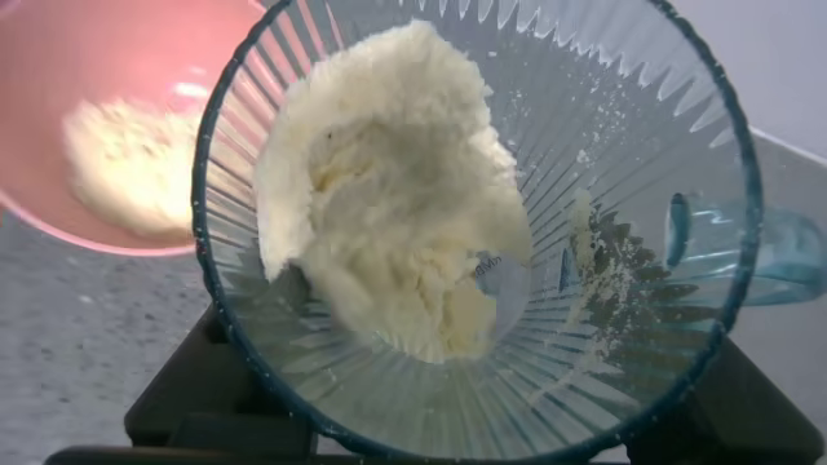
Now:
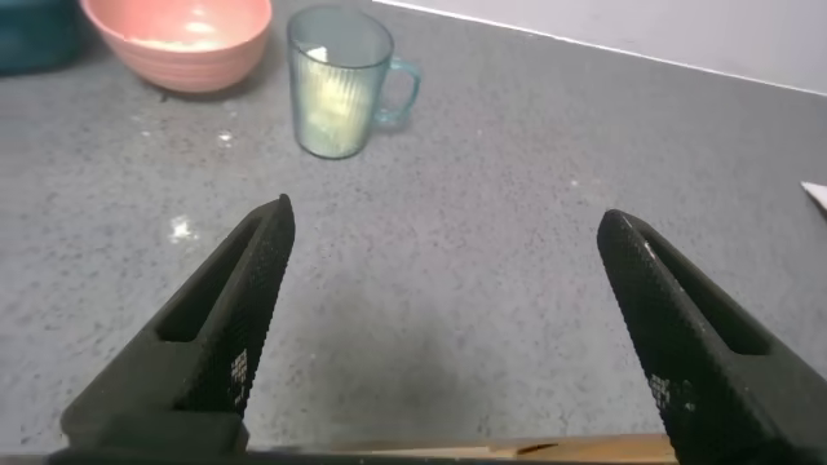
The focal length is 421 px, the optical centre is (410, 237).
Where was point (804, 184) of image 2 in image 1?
out of view
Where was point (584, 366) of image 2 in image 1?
out of view
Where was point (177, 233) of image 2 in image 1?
out of view
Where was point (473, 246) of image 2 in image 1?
out of view
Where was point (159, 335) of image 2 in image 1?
on the gripper
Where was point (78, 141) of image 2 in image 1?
out of view
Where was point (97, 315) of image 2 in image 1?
out of view
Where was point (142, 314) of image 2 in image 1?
out of view
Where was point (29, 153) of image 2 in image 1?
out of view
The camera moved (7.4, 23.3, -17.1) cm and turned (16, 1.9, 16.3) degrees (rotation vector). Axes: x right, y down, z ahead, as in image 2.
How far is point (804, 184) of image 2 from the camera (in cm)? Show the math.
Match in image 1: out of view, so can't triangulate
Depth ≈ 57.5 cm
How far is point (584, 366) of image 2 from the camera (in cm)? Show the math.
Match in image 1: out of view, so can't triangulate
Depth ≈ 34.3 cm
